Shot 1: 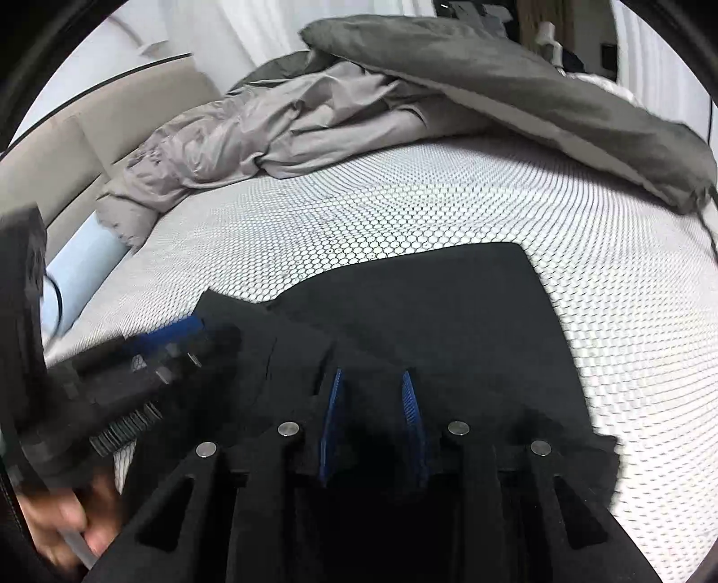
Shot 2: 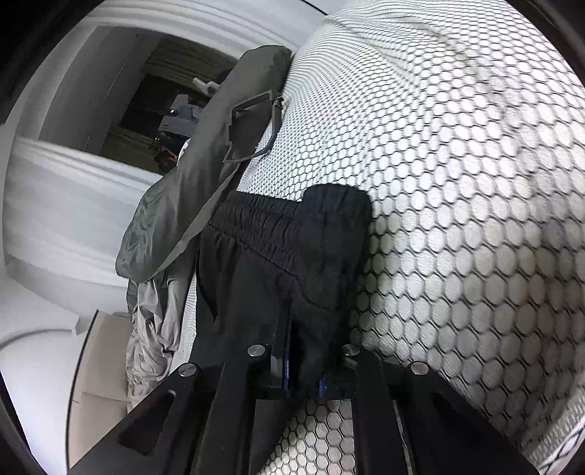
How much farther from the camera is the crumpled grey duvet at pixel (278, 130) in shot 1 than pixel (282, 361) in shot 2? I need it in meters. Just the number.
0.305
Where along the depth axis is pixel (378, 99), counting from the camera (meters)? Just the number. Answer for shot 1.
0.325
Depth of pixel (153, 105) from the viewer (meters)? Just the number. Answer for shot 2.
2.183
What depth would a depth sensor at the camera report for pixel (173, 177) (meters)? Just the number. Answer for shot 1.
0.490
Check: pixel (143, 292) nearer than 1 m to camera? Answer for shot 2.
Yep.
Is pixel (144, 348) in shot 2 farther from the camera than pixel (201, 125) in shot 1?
Yep.
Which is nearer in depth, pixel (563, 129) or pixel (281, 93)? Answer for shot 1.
pixel (563, 129)
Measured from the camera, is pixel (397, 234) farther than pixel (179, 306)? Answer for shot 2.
Nope.
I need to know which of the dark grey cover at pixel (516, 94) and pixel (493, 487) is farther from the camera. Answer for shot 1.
dark grey cover at pixel (516, 94)
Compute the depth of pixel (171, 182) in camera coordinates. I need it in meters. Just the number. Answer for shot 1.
0.498
